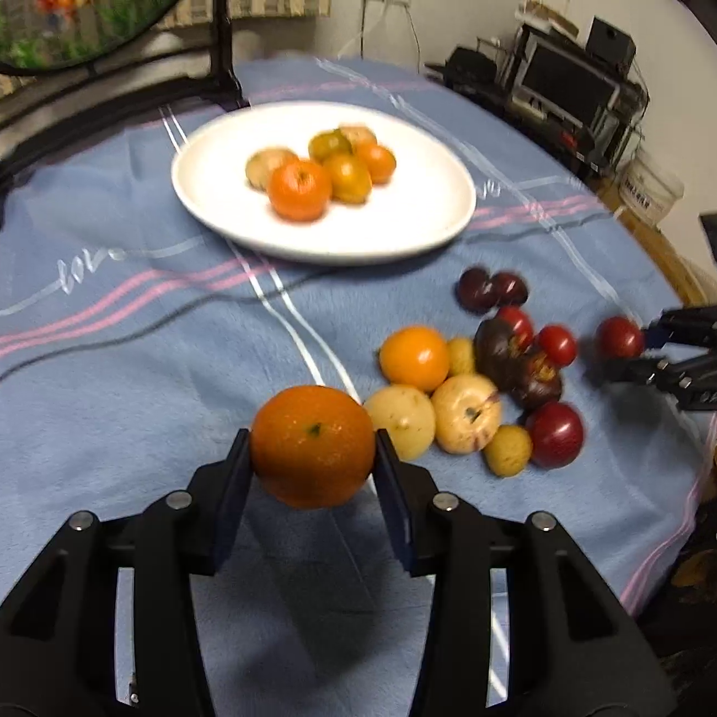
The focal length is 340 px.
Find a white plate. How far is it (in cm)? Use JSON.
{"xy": [428, 200], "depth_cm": 26.3}
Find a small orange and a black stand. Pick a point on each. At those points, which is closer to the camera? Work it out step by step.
Small orange: pixel (312, 437), depth: about 9.9 cm
Black stand: pixel (220, 88), depth: about 34.5 cm
Compare the depths: 9.9 < 34.5
Closer: small orange
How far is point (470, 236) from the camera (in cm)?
25.3
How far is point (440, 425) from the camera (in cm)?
15.7
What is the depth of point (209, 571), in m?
0.06
